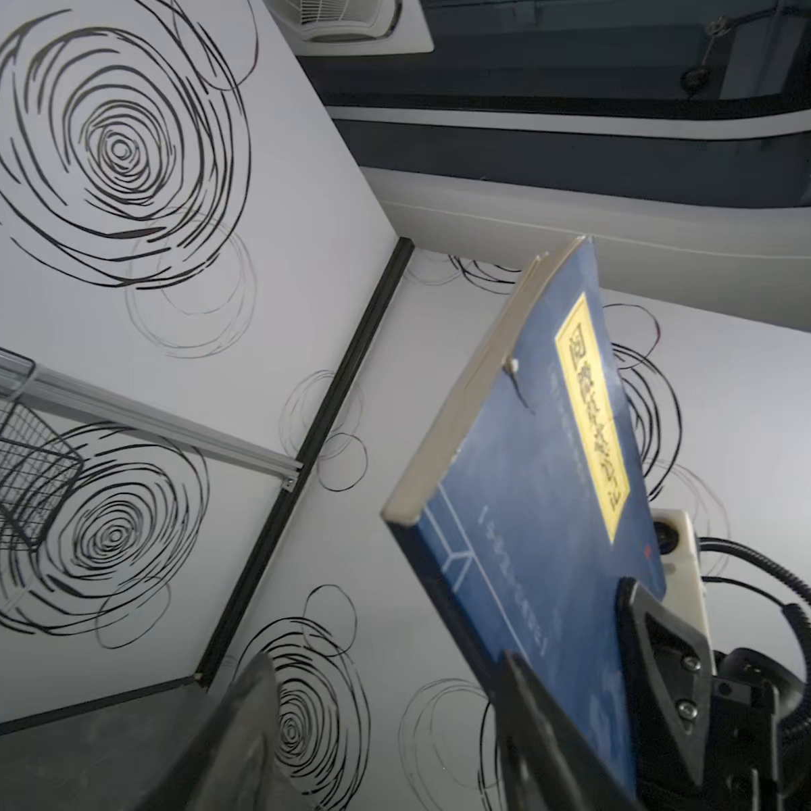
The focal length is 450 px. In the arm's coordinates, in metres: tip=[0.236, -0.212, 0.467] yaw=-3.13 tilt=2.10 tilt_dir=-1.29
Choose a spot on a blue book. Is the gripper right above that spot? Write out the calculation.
Blue book: pixel (517, 508)
Where the gripper would land: (385, 675)
Offset right in the picture ≈ 0.015 m
Offset up in the picture ≈ 0.011 m
Picture right, in the arm's axes = (cos(yaw), sin(yaw)) = (cos(-3.13), sin(-3.13)) = (-1.000, -0.012)
Picture up, in the arm's axes = (-sin(yaw), cos(yaw)) = (0.012, -1.000)
Move = offset right × picture right + offset up × picture up = 0.015 × (-1.000, -0.012) + 0.011 × (0.012, -1.000) = (-0.015, -0.011) m
Goal = tip + move = (0.236, -0.212) + (-0.015, -0.011) = (0.221, -0.223) m
Length of the move = √((-0.015)² + (-0.011)²) = 0.019 m
Lined up (within 0.02 m)? 0.019 < 0.02, so yes
